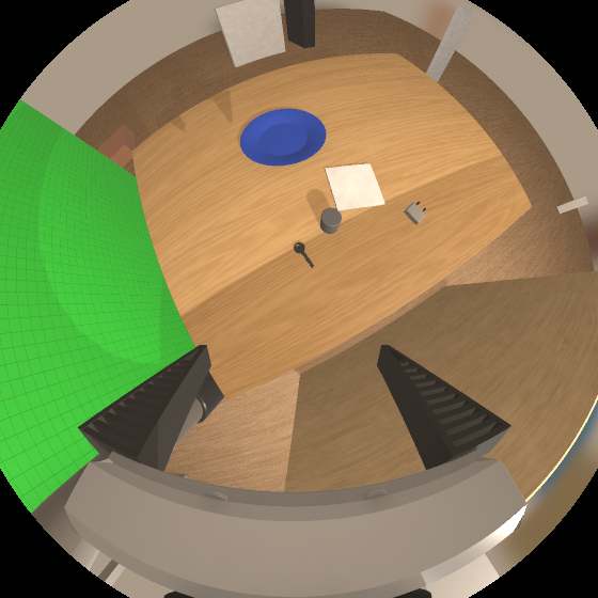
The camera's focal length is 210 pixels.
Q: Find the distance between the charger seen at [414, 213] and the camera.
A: 35.7 cm
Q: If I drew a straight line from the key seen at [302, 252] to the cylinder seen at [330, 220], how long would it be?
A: 7.8 cm
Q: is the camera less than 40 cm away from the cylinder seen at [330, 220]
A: Yes
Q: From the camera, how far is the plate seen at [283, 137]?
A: 38.1 cm
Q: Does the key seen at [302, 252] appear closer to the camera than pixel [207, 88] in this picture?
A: Yes
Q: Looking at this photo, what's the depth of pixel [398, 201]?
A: 37.3 cm
